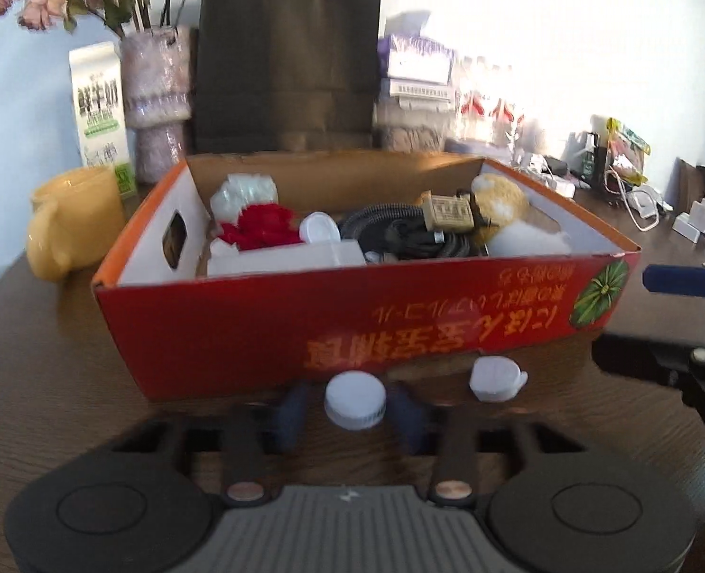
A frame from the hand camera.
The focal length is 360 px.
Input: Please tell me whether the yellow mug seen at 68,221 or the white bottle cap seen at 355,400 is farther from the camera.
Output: The yellow mug.
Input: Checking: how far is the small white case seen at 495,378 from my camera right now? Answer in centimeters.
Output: 17.1 cm.
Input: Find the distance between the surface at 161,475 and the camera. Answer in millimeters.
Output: 57 mm.
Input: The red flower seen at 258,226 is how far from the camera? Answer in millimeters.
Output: 216 mm.
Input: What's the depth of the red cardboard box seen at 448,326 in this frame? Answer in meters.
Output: 0.173 m.
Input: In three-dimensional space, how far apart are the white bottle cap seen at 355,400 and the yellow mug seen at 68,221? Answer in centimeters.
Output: 27.9 cm.
